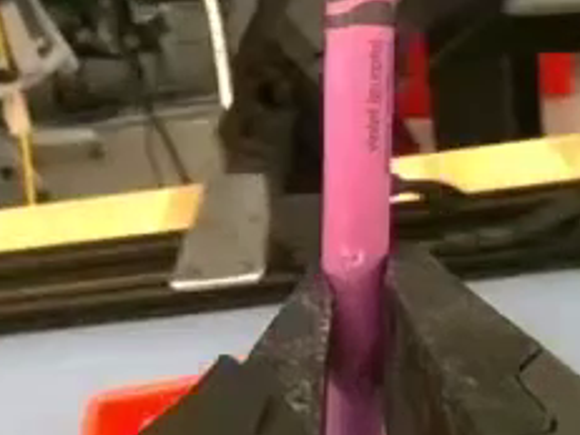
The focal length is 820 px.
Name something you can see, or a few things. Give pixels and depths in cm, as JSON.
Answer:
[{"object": "magenta crayon", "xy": [357, 69], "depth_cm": 9.6}]

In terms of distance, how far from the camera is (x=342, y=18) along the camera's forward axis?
9.6 centimetres

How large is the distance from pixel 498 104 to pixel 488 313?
27.22 inches

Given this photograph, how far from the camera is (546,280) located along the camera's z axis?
1.417 feet

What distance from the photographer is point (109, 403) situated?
12.37 inches

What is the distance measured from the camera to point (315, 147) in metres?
0.407

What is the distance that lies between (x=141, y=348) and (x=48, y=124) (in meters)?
2.978

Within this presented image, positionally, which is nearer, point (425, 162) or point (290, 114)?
point (290, 114)

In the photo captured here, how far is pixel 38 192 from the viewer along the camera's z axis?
267.9cm

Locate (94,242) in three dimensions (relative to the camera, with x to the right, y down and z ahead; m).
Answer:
(-0.125, 0.015, 0.516)

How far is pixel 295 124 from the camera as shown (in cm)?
39.1

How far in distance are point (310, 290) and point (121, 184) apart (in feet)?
8.697

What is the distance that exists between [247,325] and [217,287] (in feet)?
0.092

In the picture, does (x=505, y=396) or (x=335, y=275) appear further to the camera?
(x=335, y=275)

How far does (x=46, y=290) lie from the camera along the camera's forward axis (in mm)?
481

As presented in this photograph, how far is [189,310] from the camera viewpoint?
1.484 feet

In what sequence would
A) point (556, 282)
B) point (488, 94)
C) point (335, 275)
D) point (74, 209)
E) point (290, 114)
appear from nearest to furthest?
point (335, 275) < point (290, 114) < point (556, 282) < point (74, 209) < point (488, 94)

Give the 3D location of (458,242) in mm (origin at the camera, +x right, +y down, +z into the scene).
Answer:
(90, 13, 446)
